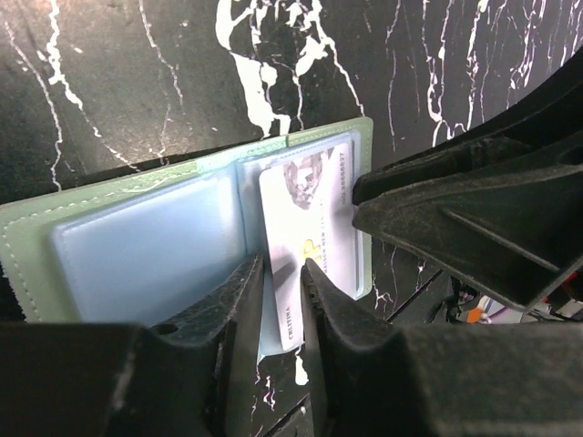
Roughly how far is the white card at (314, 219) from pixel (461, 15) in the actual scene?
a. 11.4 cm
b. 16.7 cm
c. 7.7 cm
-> b
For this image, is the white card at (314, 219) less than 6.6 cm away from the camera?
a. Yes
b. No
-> b
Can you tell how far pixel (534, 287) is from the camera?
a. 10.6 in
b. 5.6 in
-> b
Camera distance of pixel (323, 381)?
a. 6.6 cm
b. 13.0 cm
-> a
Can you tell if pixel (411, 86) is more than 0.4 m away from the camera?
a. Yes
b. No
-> b
